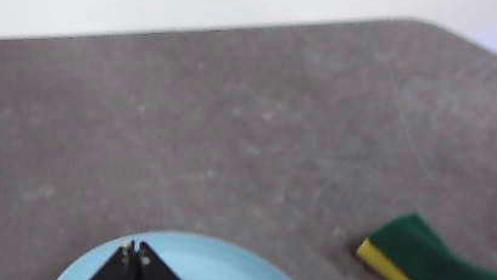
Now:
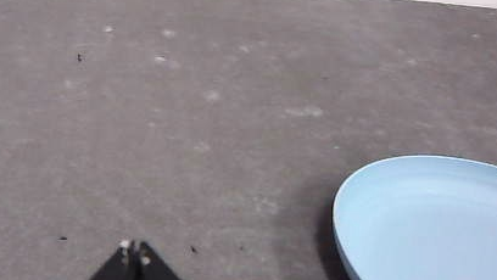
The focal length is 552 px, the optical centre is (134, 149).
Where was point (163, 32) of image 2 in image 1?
out of view
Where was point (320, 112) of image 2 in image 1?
[53, 190]
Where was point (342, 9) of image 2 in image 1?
[87, 53]
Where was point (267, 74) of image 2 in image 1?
[6, 153]
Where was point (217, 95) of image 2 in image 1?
out of view
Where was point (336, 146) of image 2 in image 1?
[63, 229]
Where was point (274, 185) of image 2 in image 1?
out of view
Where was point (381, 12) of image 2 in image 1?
[122, 51]
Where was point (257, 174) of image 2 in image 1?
out of view
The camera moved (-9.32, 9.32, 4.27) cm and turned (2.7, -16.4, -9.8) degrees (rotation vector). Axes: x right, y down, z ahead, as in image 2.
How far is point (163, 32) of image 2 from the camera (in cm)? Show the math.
Same point in image 1: out of view, so can't triangulate
Depth ≈ 58.8 cm
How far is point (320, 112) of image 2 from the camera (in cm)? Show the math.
Same point in image 1: (53, 190)
Lens distortion: small
Without the rotation = (53, 190) rotated by (-2.7, 16.4, 9.8) degrees = (203, 215)
Parallax in x = 203 - 320 = -117 px
Pixels from centre = 203 - 134 = 69 px
Depth = (focal length · move right - pixels from centre · move ahead) / parallax = (552 · (-9.32) - 69 · 4.27) / (-117) = (-5144.64 - 294.63) / (-117) = -5439.27 / (-117) = 46.5 cm
